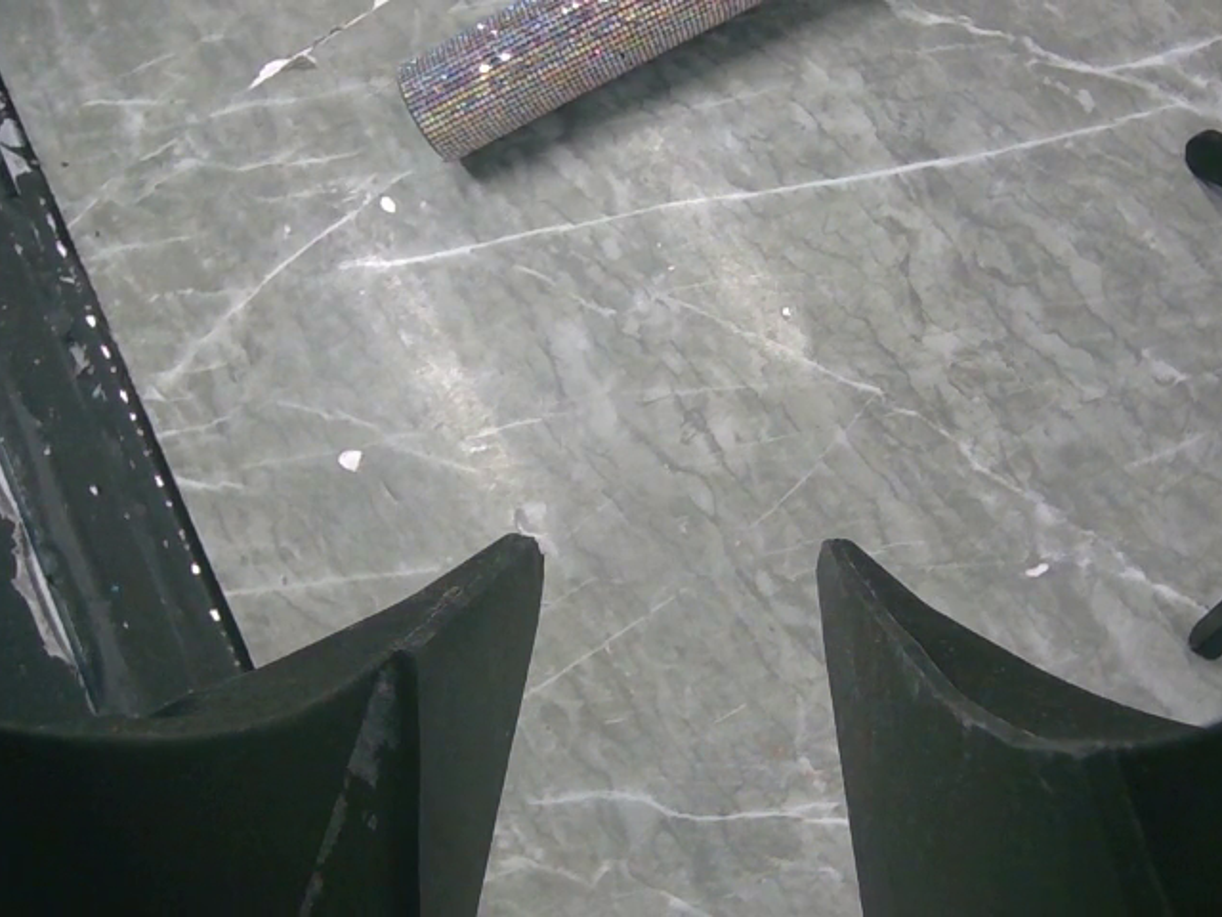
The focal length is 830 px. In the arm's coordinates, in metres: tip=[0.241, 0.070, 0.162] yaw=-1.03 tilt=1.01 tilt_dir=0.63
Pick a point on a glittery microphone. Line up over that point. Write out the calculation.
Glittery microphone: pixel (545, 48)
Spot straight below the gripper: (751, 563)
Gap right in the picture ~ -0.071 m
Gap up in the picture ~ 0.186 m
Picture right, in the arm's axes = (cos(yaw), sin(yaw)) = (cos(-1.03), sin(-1.03)) = (0.515, -0.857)
Picture up, in the arm's axes = (-sin(yaw), cos(yaw)) = (0.857, 0.515)
Move = gap right * picture right + gap up * picture up = -0.071 * (0.515, -0.857) + 0.186 * (0.857, 0.515) = (0.123, 0.157) m
New position = tip + move = (0.241, 0.070) + (0.123, 0.157) = (0.364, 0.227) m
Distance to move = sqrt(0.123**2 + 0.157**2) = 0.199 m
Lined up already (within 0.02 m)? 0.199 >= 0.02, so no
